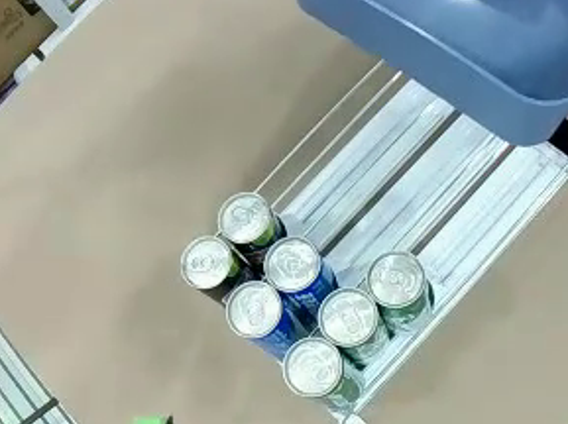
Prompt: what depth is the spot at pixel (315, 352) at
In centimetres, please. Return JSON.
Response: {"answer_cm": 59.1}

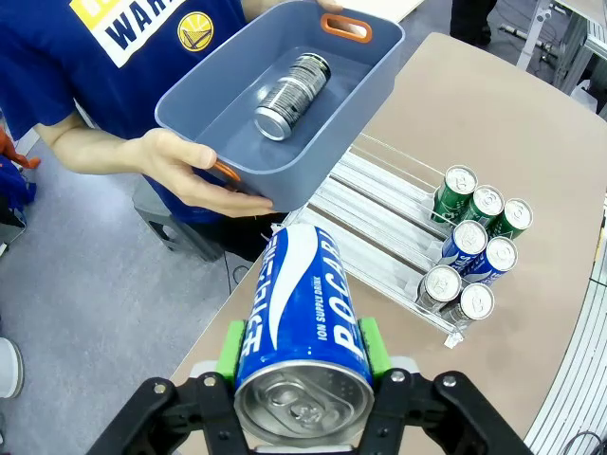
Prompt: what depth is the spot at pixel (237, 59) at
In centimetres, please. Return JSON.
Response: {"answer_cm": 40.3}

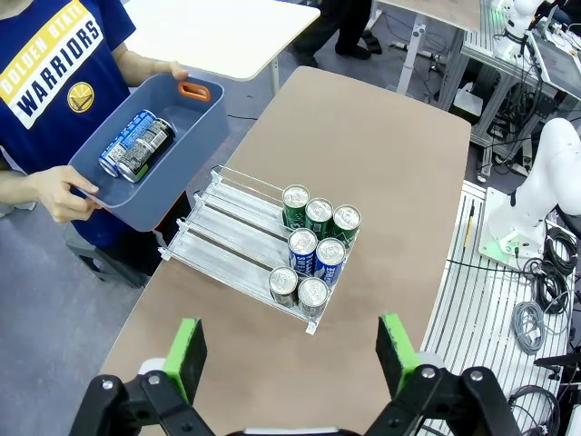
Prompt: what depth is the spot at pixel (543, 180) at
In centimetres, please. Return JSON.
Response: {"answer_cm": 61.5}

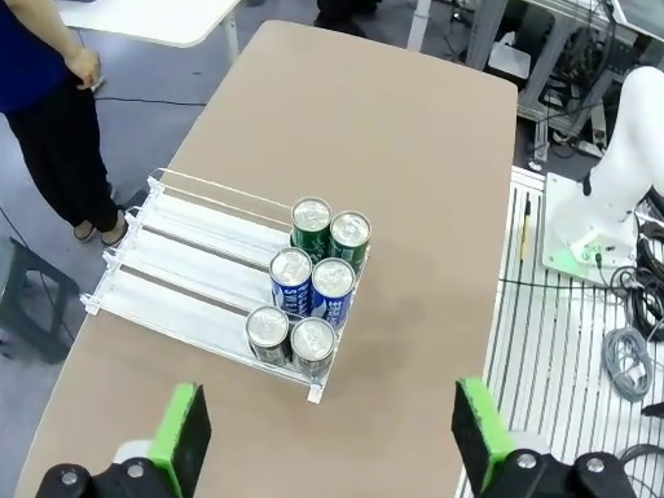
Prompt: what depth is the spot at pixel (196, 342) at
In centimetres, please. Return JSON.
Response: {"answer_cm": 63.7}

